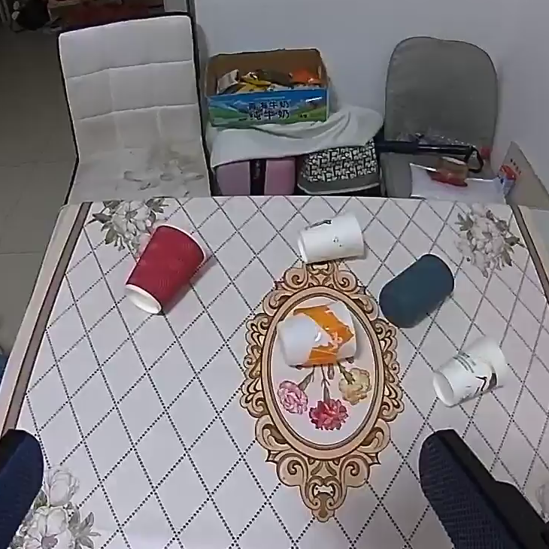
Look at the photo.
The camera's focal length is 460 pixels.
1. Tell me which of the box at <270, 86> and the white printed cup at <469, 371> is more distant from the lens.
box
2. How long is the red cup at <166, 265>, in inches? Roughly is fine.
5
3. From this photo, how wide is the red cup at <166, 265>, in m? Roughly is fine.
0.09
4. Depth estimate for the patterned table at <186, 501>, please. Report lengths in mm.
518
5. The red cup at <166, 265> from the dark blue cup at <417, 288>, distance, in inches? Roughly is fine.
14
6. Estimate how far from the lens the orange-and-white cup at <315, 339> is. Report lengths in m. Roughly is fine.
0.57
